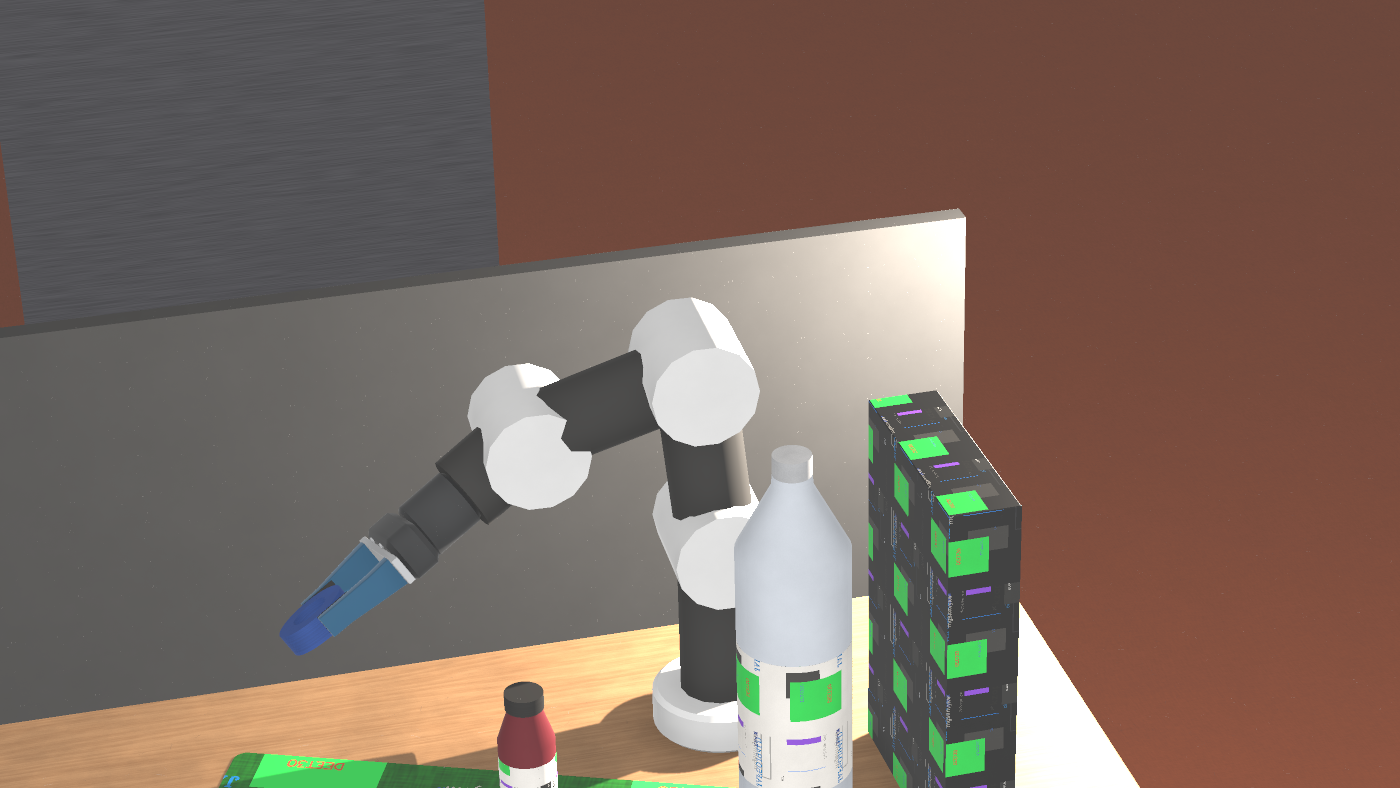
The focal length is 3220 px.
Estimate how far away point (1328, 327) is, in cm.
507.6
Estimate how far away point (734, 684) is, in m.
2.571
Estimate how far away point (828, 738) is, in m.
2.434
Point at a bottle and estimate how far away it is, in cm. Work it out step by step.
Pixel: (526, 740)
Edge pixels: (498, 736), (554, 733)
Size in pixels = sqrt((554 - 498)^2 + (736 - 733)^2) = 56 px
Physical size: about 4.2 cm
Distance = focal length * physical size / size in pixels = 3220 * 4.2 / 56 = 241.5 cm
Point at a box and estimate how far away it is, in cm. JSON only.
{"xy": [940, 600], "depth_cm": 234.4}
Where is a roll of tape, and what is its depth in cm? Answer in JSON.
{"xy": [308, 624], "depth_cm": 246.5}
